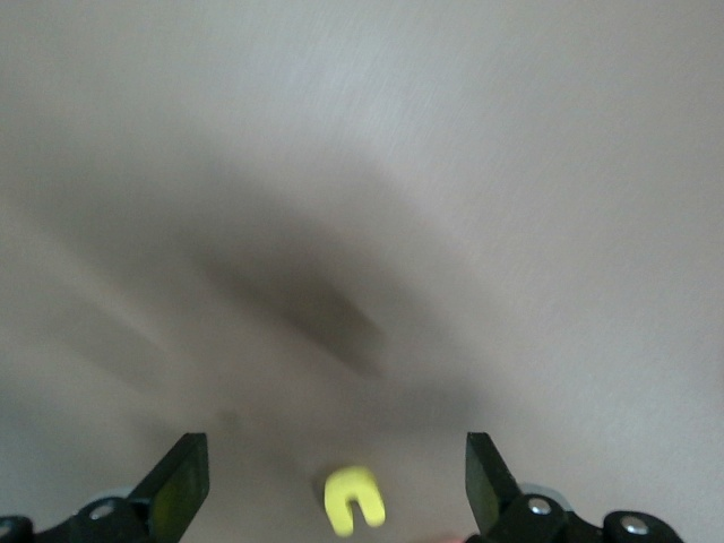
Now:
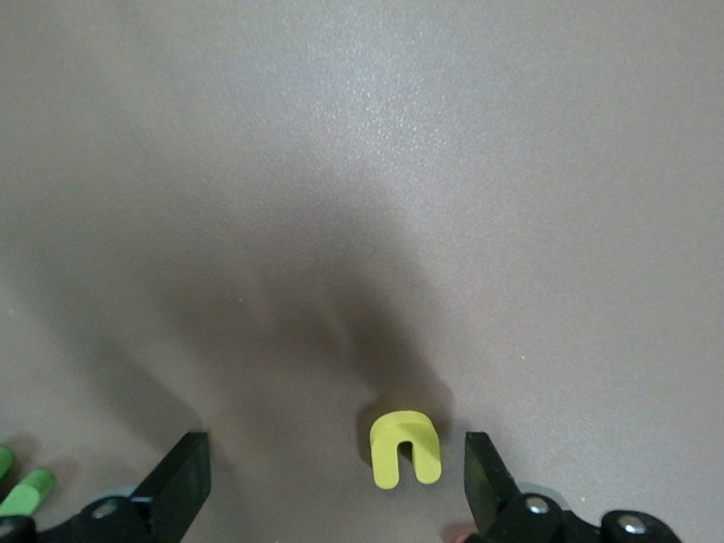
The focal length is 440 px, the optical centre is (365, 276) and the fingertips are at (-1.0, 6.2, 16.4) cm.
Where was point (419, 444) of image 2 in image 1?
[365, 498]
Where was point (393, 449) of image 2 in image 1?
[340, 502]
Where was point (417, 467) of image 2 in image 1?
[366, 515]
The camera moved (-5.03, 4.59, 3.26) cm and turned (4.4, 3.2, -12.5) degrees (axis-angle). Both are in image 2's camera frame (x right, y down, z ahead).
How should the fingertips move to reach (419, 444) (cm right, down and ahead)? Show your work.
In image 1: (365, 498)
Lens distortion: small
With the camera's turn undone = (365, 498) rotated by (-4.4, -3.2, 12.5) degrees = (286, 535)
Shift in x = 286 - 419 = -133 px
Pixels from centre = 286 - 365 = -79 px
Depth = (focal length · move right - pixels from centre · move ahead) / shift = (440 · (-5.03) - (-79) · 3.26) / (-133) = (-2213.2 - (-257.54)) / (-133) = -1955.66 / (-133) = 14.7 cm
Right of the camera = (x - centre x) · depth / focal length = (419 - 365) · 14.7 / 440 = 1.8 cm
Down from the camera = (y - centre y) · depth / focal length = (444 - 276) · 14.7 / 440 = 5.6 cm
From the fingertips = (right, down, depth) - fingertips = (1.8, 5.6, 14.7) - (-1.0, 6.2, 16.4) = (2.8, -0.6, -1.7) cm
Would the fingertips close on that exact spot? maybe
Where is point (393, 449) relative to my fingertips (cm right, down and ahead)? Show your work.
In image 1: (340, 502)
Lens distortion: small
With the camera's turn undone = (340, 502) rotated by (-4.4, -3.2, 12.5) degrees = (259, 534)
Shift in x = 259 - 393 = -134 px
Pixels from centre = 259 - 365 = -106 px
Depth = (focal length · move right - pixels from centre · move ahead) / shift = (440 · (-5.03) - (-106) · 3.26) / (-134) = (-2213.2 - (-345.56)) / (-134) = -1867.64 / (-134) = 13.9 cm
Right of the camera = (x - centre x) · depth / focal length = (393 - 365) · 13.9 / 440 = 0.9 cm
Down from the camera = (y - centre y) · depth / focal length = (449 - 276) · 13.9 / 440 = 5.5 cm
From the fingertips = (right, down, depth) - fingertips = (0.9, 5.5, 13.9) - (-1.0, 6.2, 16.4) = (1.9, -0.7, -2.5) cm
Would the fingertips close on that exact spot? yes
